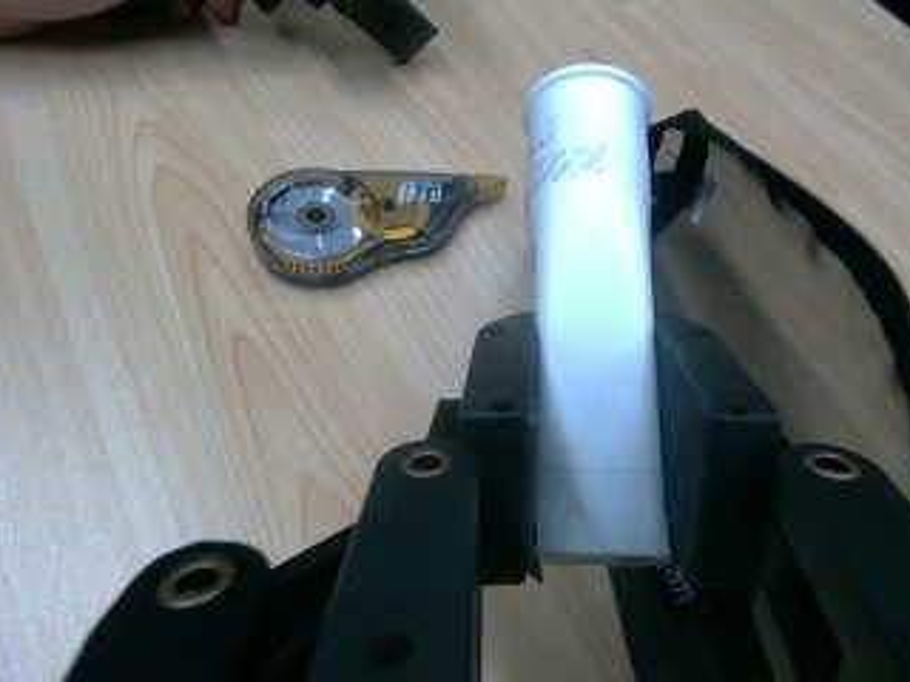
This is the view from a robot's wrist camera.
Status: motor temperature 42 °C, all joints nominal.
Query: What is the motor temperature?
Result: 42 °C
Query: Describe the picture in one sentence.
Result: A black gripper holds a white cylindrical tube over a light wooden table, with a correction tape dispenser lying nearby and a dark-edged mesh item on the right.
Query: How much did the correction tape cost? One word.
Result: Unknown
Query: Give an estimate of the distance between the correction tape dispenser near x=356, y=223 and the white cylindrical tube near x=587, y=268. Tell me briefly.
Result: Somewhere around 14.5 cm.
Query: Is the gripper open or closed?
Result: Closed around an object
